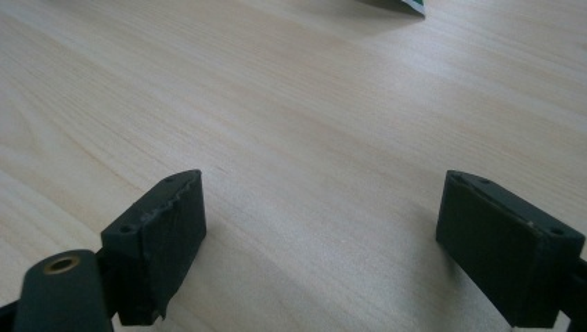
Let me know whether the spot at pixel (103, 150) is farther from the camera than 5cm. Yes.
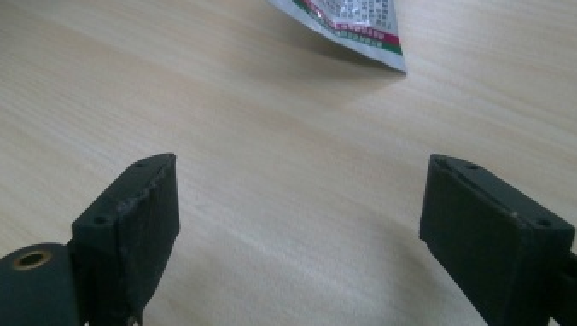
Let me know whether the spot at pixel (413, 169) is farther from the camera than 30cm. No.
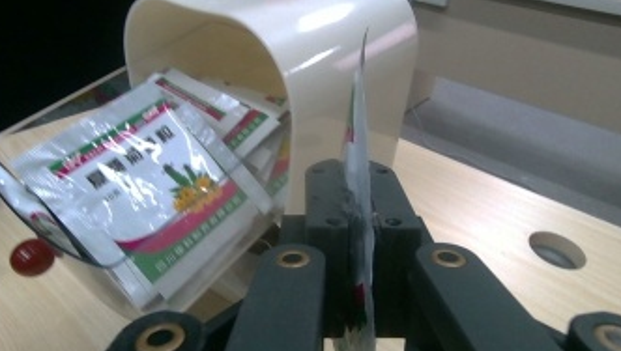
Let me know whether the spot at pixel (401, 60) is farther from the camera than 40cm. No.
